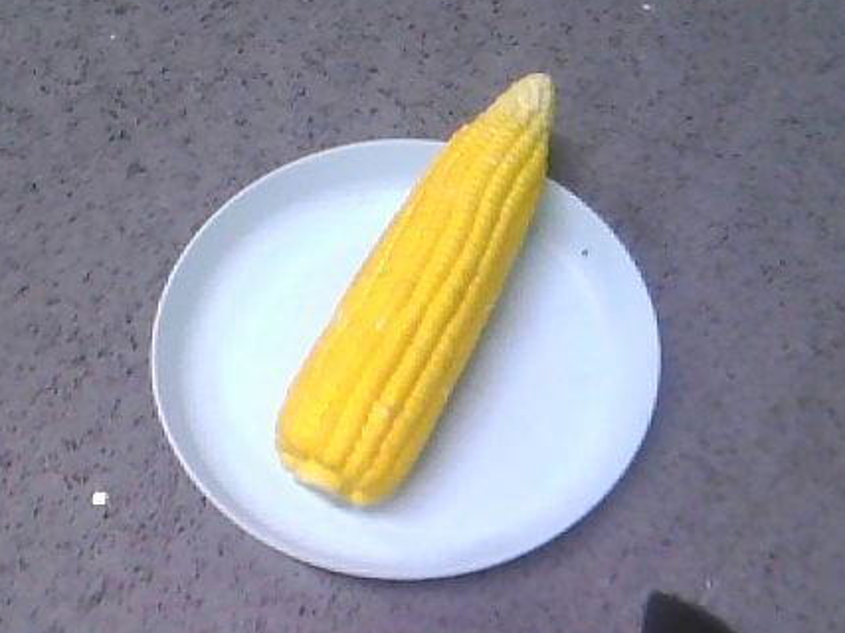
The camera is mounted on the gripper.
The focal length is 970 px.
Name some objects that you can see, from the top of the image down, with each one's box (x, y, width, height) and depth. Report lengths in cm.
- yellow corn cob: [277, 75, 277, 429], 31.8 cm
- white plate: [152, 140, 507, 440], 36.3 cm

